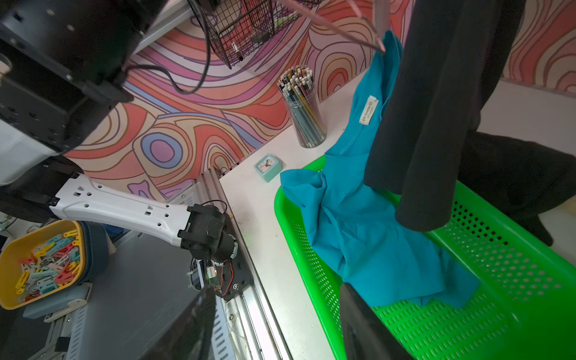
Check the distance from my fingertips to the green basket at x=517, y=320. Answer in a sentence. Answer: The distance from the fingertips to the green basket at x=517, y=320 is 37.8 cm.
